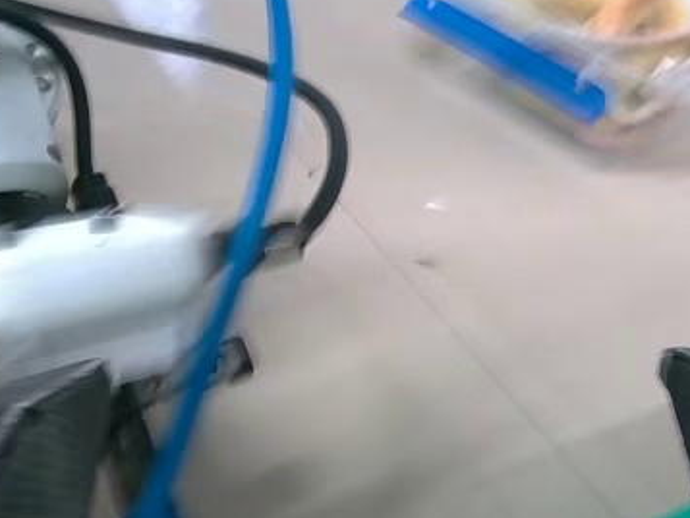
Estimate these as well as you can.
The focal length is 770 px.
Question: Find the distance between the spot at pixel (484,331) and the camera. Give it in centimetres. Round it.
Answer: 33 cm

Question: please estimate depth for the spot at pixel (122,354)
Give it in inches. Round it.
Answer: 6 in

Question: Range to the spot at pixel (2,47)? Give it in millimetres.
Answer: 213 mm

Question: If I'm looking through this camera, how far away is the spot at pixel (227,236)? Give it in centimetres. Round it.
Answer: 16 cm

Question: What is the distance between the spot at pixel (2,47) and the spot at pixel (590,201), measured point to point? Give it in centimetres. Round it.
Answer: 32 cm

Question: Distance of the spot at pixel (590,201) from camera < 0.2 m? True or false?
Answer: false

